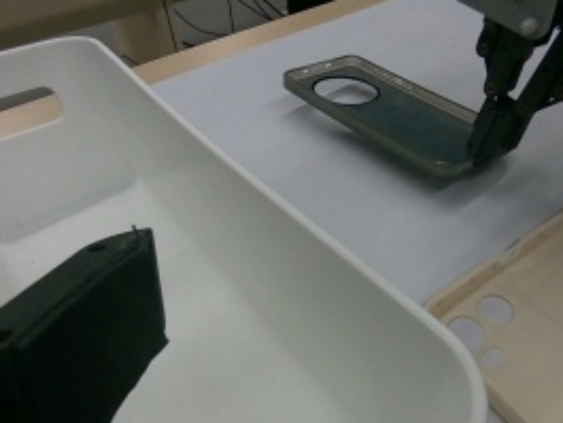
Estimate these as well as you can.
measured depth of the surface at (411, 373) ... 5.0 inches
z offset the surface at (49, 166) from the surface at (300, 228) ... 5.8 inches
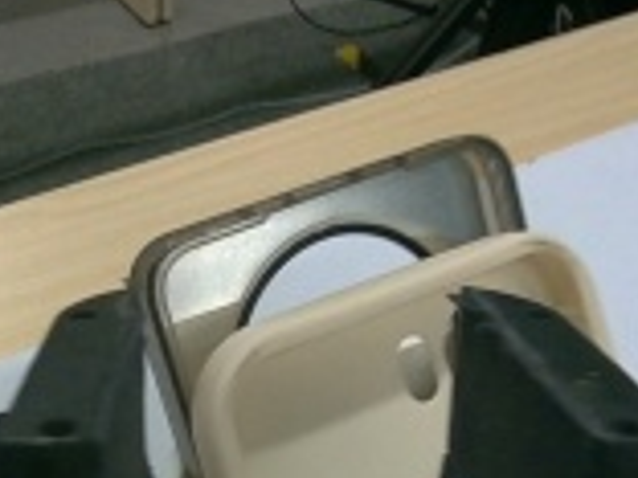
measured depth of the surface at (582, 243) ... 14.5 inches
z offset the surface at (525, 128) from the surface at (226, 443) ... 12.5 inches
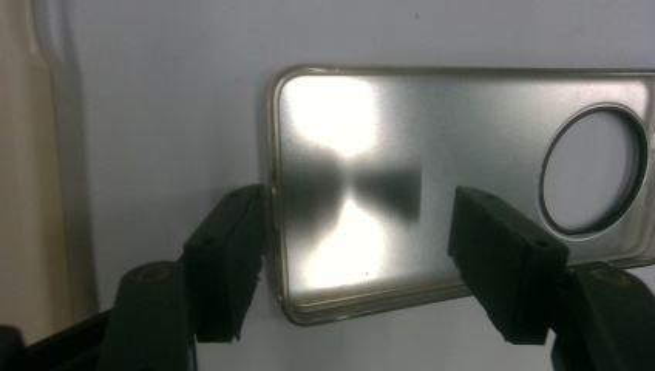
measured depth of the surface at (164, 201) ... 3.8 inches
